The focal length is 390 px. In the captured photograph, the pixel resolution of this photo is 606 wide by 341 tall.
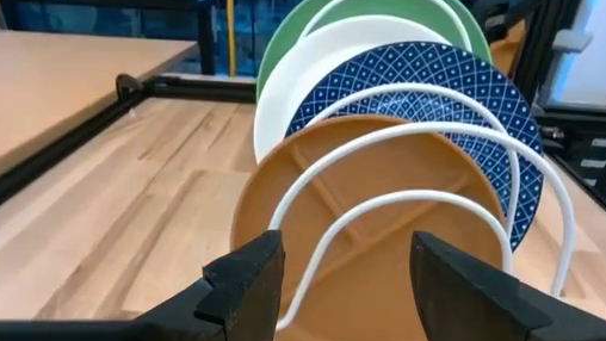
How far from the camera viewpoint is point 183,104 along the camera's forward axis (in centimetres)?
72.7

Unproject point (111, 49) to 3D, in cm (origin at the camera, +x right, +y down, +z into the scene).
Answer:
(-54.6, -34.5, 110.6)

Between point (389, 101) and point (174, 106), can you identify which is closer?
point (389, 101)

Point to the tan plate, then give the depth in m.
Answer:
(384, 262), 0.252 m

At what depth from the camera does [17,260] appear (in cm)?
34.8

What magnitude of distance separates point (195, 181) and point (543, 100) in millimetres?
659

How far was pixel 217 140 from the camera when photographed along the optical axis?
1.945ft

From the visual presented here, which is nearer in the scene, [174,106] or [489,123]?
[489,123]

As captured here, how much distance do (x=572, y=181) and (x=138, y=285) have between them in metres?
0.56

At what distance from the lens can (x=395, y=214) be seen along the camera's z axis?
246mm

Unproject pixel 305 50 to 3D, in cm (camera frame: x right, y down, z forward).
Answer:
(0.3, -11.0, 35.8)

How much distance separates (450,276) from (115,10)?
2.42 meters

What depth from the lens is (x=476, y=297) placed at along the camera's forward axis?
70 mm

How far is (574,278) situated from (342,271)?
0.850ft

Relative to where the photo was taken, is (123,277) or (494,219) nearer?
(494,219)

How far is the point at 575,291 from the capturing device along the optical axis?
34.7 cm

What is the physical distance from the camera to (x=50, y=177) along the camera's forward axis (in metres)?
0.48

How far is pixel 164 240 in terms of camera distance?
0.38 meters
